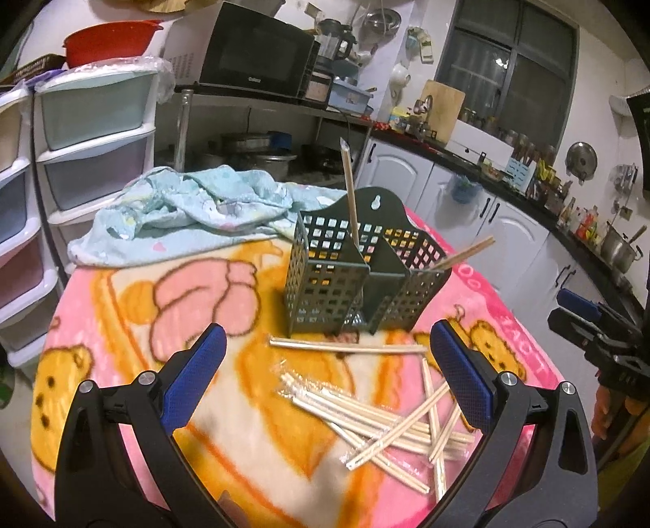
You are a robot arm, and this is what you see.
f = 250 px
Does the surface at (393,356) or the surface at (514,111) sit farther from the camera?
Answer:
The surface at (514,111)
Which is closer to where the photo was taken from, the surface at (338,362) or the surface at (255,48)?
Answer:
The surface at (338,362)
Looking at this photo, what's the depth of the surface at (254,182)?
Answer:
47.0 centimetres
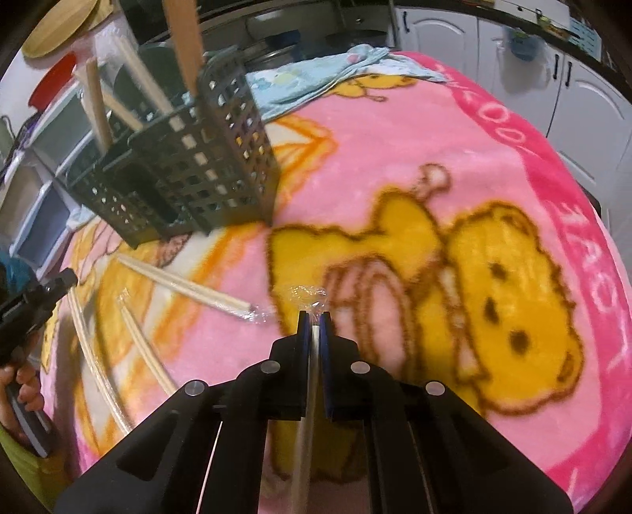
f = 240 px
Does the surface at (422,310) or the surface at (288,184) sit farther from the camera?
Answer:
The surface at (288,184)
Which is closer to where the photo was taken from, the surface at (229,169) or the surface at (328,208)?
Answer:
The surface at (229,169)
Looking at this photo, what's the depth of the surface at (376,388)?
Answer:
6.7 centimetres
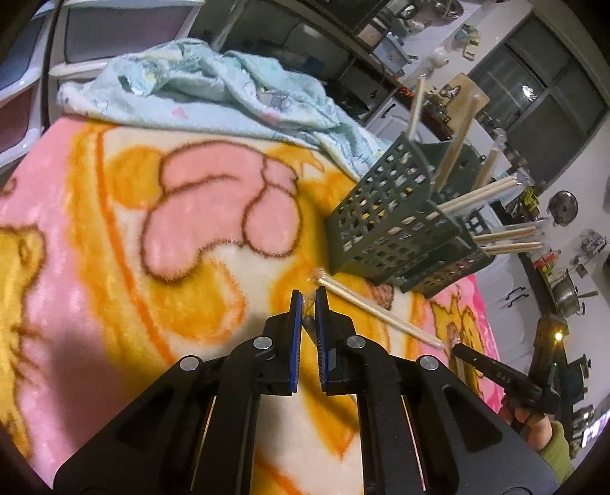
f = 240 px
Does the surface at (187,101) or the surface at (294,128) sit farther from the camera?
Answer:
The surface at (294,128)
Which is closer to where the photo was taken from, the surface at (152,262) or the surface at (339,329)?
Answer:
The surface at (339,329)
Looking at this photo, what's the depth of the surface at (139,90)?
Answer:
17.8 centimetres
